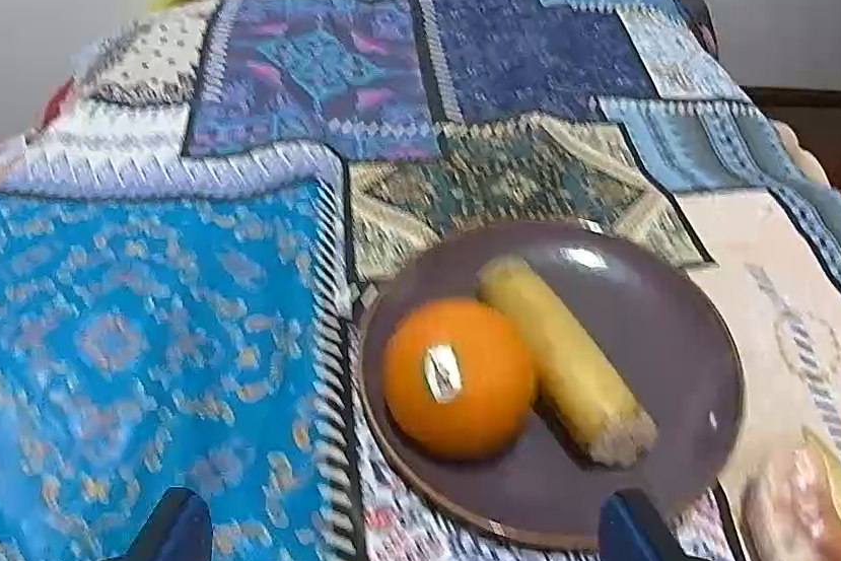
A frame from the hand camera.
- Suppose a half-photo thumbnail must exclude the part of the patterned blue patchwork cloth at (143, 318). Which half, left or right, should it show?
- Right.
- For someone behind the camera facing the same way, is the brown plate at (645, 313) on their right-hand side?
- Yes.
